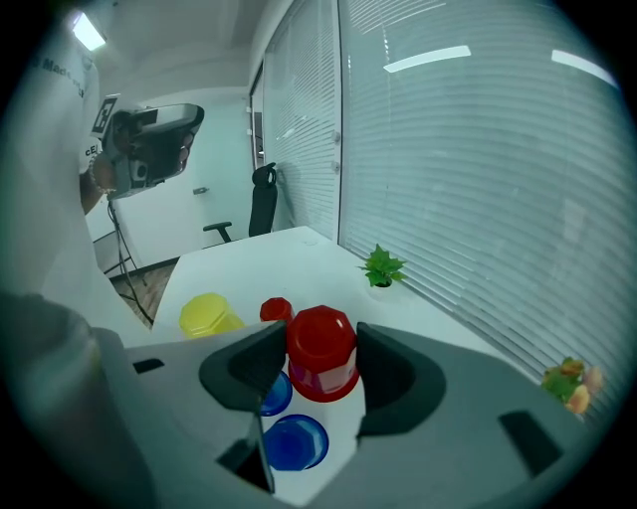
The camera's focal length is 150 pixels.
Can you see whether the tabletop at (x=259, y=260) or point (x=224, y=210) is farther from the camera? point (x=224, y=210)
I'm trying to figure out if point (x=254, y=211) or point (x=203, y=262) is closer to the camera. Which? point (x=203, y=262)
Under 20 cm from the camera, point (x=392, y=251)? no
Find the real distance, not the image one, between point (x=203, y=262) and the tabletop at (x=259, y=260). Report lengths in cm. 21.6 cm
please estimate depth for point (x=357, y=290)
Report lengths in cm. 34.3 cm
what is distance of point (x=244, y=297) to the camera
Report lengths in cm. 32.4 cm
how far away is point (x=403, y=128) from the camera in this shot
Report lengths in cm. 25.8 cm
